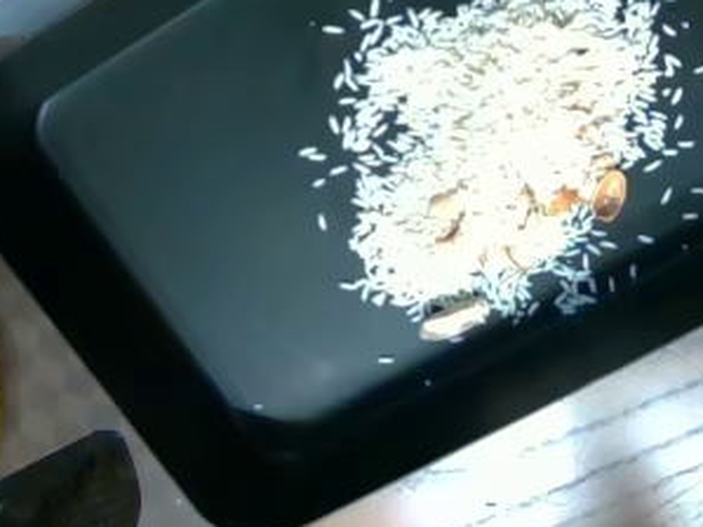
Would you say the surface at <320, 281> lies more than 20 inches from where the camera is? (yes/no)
no
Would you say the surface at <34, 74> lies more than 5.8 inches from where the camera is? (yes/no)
yes
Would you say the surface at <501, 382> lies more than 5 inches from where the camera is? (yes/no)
yes
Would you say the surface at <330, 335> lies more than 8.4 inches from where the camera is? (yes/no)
yes
